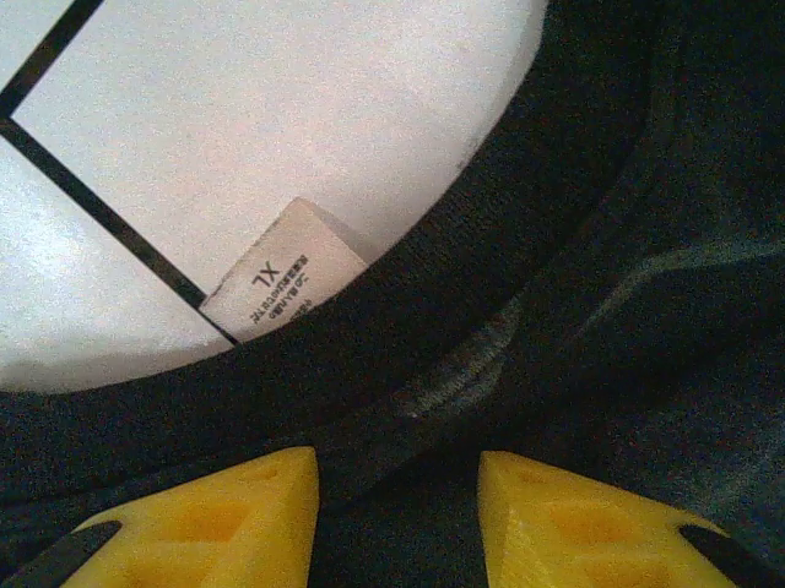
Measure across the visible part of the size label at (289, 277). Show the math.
Physical size ≈ 3.2 cm
Edges: (234, 339), (338, 224)
Size in pixels = sqrt((338 - 234)^2 + (339 - 224)^2) = 155 px
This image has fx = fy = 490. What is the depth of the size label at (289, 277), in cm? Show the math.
Distance = focal length * physical size / size in pixels = 490 * 3.2 / 155 = 10.1 cm
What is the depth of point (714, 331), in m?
0.096
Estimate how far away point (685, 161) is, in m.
0.091
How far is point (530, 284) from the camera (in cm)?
8.9
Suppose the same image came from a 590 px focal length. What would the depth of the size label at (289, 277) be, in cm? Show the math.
Distance = focal length * physical size / size in pixels = 590 * 3.2 / 155 = 12.2 cm
